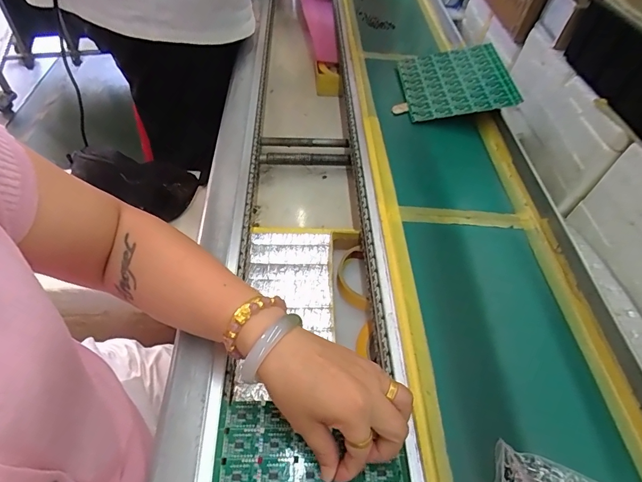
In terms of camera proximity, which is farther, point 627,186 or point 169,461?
point 627,186

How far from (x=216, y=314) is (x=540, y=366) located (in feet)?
0.988

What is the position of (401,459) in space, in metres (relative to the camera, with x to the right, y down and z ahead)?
(0.064, 0.174, 0.314)

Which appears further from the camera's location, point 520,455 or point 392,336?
point 392,336

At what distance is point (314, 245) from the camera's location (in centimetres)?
56.7

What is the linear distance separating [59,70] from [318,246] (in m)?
2.212

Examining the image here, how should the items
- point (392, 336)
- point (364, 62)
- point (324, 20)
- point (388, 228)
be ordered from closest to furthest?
1. point (392, 336)
2. point (388, 228)
3. point (364, 62)
4. point (324, 20)

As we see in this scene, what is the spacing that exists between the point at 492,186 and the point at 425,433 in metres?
0.337

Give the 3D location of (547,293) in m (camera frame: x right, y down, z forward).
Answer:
(0.240, 0.056, 0.419)

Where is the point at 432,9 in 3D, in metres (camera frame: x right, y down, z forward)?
(0.245, -0.509, 0.867)

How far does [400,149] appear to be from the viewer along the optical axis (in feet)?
1.942

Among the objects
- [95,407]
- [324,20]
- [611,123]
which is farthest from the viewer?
[324,20]

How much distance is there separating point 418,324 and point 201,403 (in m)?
0.203

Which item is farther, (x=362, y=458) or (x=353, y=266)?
(x=353, y=266)

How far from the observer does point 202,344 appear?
35.7 centimetres

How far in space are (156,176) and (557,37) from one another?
2.269ft

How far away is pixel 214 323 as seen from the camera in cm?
31.2

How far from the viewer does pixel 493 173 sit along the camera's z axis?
530 millimetres

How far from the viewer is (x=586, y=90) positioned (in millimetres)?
526

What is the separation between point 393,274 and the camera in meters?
0.411

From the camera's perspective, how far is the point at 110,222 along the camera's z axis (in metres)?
0.351

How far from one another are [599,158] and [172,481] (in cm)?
58.8

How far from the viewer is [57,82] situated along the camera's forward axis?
2.086 meters
